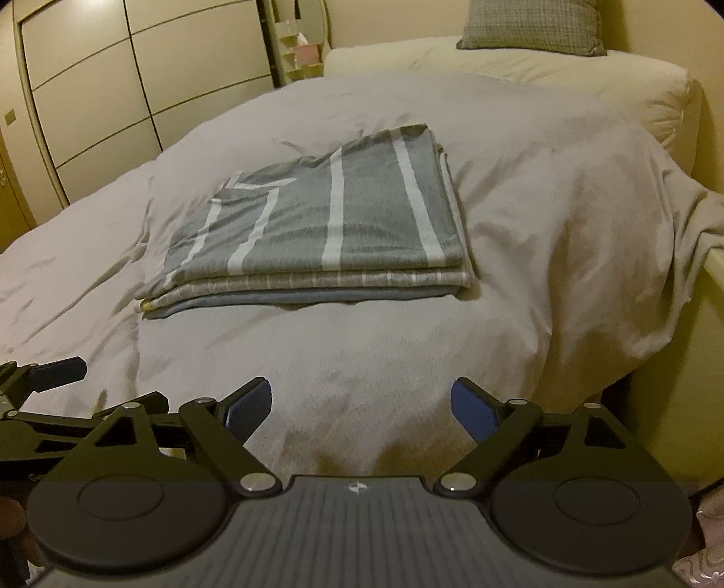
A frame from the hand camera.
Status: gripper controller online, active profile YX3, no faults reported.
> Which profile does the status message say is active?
The active profile is YX3.
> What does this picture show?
It shows a folded grey and white striped cloth item on a bed, seen from above a black gripper.
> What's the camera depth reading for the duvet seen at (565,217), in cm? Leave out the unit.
26.2
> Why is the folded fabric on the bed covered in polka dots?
It isn't; it has stripes.
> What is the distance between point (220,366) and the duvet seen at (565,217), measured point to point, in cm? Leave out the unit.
31.6
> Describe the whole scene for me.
A folded piece of grey fabric with white stripes lies on a bed covered with a pale, wrinkled cover. Behind it are a cream headboard or cushion with a grey pillow on top, and large pale cabinet doors stand to the left. Black gripper parts fill the bottom of the view, with another dark device at the left edge.
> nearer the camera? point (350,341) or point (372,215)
point (350,341)
